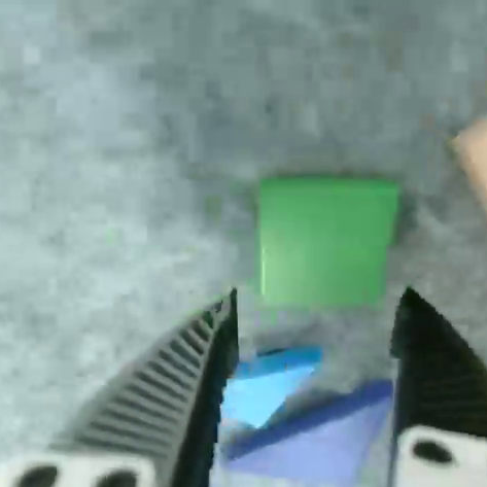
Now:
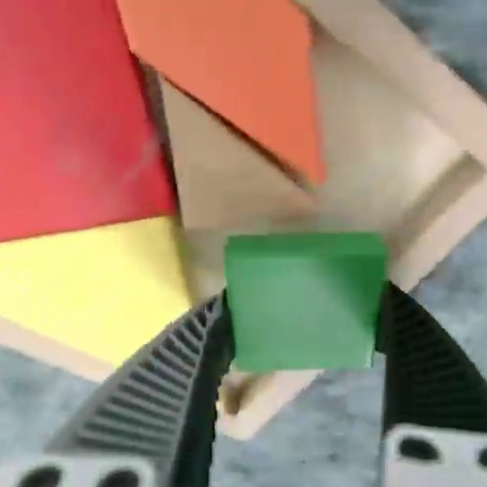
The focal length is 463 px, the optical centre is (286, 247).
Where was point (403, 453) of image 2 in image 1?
on the gripper
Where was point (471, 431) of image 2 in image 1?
on the gripper
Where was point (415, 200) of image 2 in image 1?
out of view
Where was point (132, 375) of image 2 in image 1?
on the gripper
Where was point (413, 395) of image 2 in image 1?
on the gripper
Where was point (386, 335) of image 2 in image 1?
on the gripper
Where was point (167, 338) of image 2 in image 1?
on the gripper
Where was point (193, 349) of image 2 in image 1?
on the gripper
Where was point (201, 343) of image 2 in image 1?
on the gripper
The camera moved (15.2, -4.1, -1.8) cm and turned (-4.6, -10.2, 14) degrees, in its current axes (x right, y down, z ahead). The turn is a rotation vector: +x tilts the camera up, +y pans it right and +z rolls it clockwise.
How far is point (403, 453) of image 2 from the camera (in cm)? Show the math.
In image 1: it moves with the camera, so can't triangulate
Depth by eye ≈ 7.8 cm
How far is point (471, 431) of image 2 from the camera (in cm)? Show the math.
In image 1: it moves with the camera, so can't triangulate
Depth by eye ≈ 8.1 cm
